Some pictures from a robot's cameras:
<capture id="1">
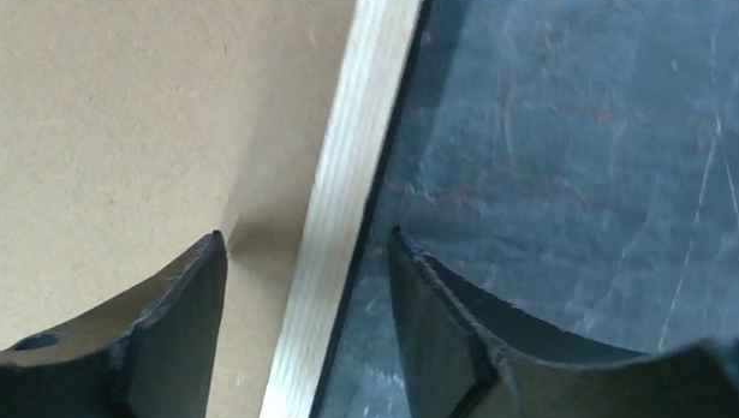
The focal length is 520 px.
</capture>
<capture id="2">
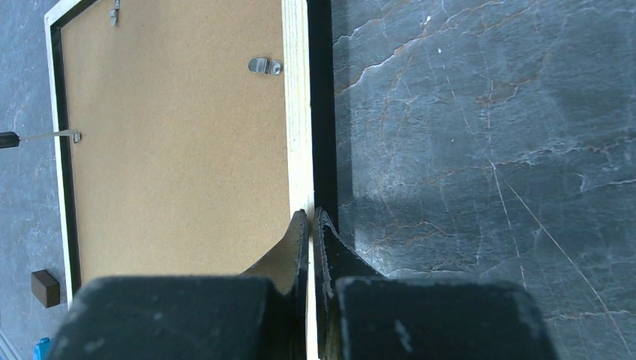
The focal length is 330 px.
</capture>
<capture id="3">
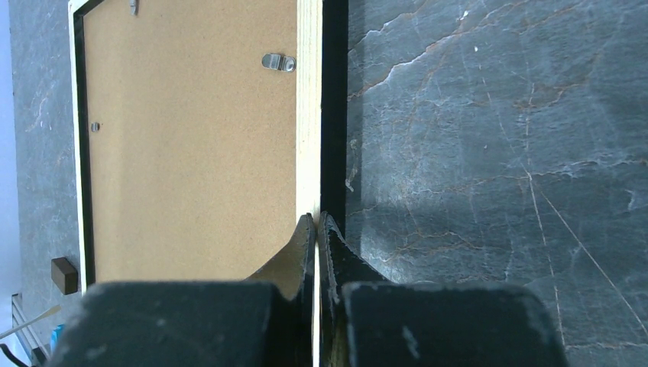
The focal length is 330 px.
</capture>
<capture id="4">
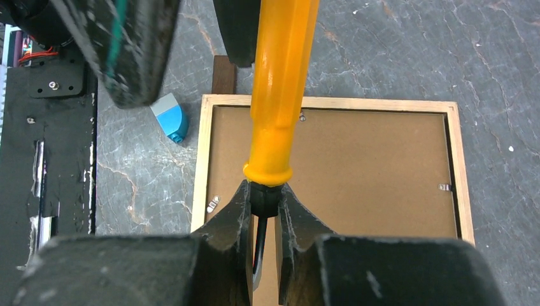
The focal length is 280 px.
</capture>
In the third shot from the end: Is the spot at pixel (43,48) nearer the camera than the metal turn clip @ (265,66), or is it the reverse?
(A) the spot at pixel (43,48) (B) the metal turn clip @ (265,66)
(B)
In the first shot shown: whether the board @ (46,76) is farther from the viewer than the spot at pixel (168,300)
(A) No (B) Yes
(B)
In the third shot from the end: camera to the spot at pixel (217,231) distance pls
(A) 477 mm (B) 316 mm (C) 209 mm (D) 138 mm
(C)
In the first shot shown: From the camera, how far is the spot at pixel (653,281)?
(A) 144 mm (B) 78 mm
(A)
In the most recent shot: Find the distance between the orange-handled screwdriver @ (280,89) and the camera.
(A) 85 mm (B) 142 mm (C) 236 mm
(A)
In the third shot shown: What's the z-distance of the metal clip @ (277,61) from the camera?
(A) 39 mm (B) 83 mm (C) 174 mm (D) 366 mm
(C)
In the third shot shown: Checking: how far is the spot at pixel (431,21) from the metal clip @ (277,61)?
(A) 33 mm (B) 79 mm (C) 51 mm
(B)
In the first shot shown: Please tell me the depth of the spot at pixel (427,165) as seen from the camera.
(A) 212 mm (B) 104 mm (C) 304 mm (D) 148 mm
(D)
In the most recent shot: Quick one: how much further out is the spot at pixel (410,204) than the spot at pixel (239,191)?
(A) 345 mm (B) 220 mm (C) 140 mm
(B)
